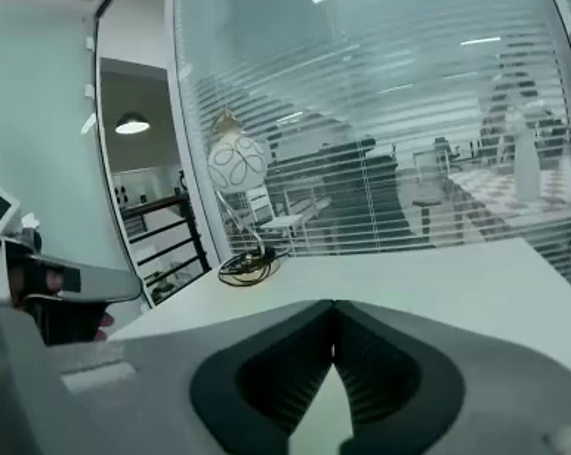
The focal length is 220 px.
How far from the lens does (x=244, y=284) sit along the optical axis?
519 millimetres

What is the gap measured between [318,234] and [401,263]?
0.224m

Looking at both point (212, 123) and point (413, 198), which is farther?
point (212, 123)

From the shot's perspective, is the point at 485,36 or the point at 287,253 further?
the point at 287,253

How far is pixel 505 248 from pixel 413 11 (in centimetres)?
53.7

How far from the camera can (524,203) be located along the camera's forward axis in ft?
0.991

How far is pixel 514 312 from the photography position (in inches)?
7.61

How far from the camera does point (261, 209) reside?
2.091 feet

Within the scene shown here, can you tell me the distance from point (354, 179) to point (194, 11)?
0.762 m

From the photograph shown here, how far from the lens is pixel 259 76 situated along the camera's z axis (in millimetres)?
506

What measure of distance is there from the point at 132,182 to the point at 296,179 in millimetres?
4129

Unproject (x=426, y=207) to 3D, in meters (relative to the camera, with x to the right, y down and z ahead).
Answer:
(0.302, -0.037, 0.417)

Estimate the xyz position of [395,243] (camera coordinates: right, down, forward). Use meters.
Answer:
(0.252, 0.042, 0.477)

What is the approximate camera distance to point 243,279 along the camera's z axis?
53.4 cm

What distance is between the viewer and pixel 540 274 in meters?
0.212

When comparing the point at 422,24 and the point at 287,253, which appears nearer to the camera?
the point at 422,24

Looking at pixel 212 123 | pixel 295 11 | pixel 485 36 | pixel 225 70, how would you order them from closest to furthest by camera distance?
pixel 485 36 < pixel 295 11 < pixel 225 70 < pixel 212 123

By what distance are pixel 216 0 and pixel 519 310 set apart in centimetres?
101.0

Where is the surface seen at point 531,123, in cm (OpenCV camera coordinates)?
(47.9, -19.5, 24.1)

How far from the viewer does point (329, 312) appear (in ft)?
0.329

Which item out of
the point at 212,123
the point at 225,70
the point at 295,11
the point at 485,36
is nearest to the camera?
the point at 485,36

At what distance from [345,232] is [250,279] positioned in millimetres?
249

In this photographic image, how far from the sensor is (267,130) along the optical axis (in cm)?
54.6
